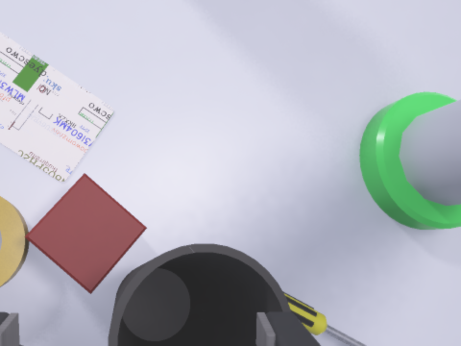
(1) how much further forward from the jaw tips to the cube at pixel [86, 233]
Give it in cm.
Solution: The cube at pixel [86, 233] is 7.7cm ahead.
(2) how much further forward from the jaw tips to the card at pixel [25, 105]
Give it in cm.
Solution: The card at pixel [25, 105] is 12.9cm ahead.
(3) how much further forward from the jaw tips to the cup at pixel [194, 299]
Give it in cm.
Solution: The cup at pixel [194, 299] is 10.6cm ahead.
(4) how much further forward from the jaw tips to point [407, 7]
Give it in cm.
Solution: Point [407, 7] is 20.4cm ahead.
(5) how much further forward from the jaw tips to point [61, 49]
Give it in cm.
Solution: Point [61, 49] is 14.3cm ahead.
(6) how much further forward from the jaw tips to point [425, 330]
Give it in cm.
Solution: Point [425, 330] is 13.9cm ahead.
